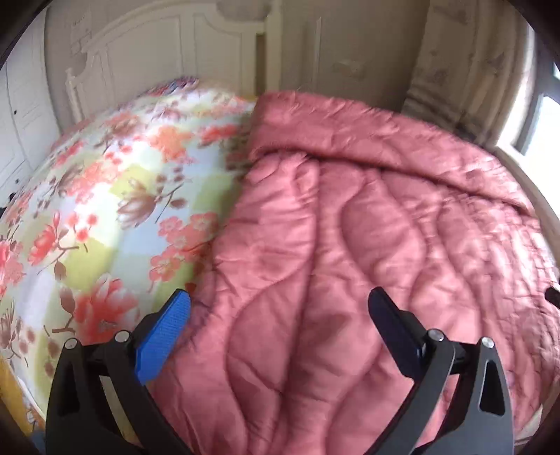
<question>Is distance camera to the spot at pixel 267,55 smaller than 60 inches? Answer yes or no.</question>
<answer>Yes.</answer>
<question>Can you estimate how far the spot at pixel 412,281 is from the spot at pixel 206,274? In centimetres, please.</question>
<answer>15.0 centimetres.</answer>
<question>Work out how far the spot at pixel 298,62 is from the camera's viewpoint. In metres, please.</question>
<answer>0.878 metres.</answer>
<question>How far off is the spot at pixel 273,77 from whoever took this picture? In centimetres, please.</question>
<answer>92.1 centimetres.</answer>
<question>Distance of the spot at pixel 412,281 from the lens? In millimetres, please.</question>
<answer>137 millimetres.</answer>
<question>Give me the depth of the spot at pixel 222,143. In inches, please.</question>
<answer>12.0 inches.</answer>
